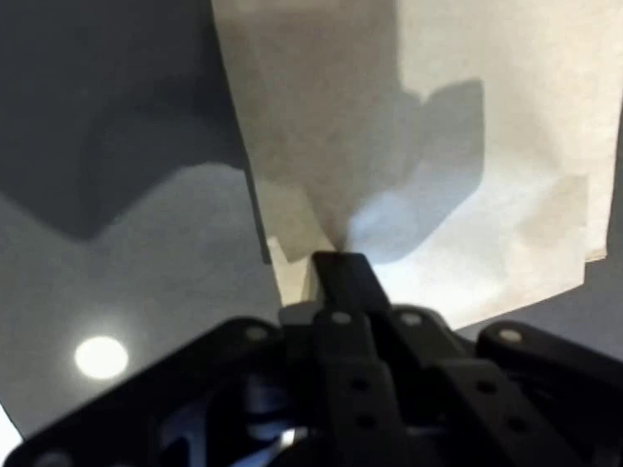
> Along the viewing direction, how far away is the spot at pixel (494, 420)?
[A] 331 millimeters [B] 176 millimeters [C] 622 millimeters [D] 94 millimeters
D
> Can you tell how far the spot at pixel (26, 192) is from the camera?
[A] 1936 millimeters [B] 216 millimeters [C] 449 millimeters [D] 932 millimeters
B
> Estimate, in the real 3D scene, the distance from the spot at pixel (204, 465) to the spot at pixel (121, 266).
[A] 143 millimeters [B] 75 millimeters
A
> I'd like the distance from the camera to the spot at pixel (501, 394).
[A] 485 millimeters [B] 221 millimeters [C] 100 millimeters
C
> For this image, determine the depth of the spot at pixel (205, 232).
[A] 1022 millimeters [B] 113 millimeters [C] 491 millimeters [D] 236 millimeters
D
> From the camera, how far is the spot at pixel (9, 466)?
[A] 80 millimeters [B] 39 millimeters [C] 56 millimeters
A
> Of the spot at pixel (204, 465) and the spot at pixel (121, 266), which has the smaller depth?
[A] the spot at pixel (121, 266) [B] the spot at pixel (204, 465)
B
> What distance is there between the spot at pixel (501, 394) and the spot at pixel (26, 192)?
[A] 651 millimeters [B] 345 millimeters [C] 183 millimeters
C
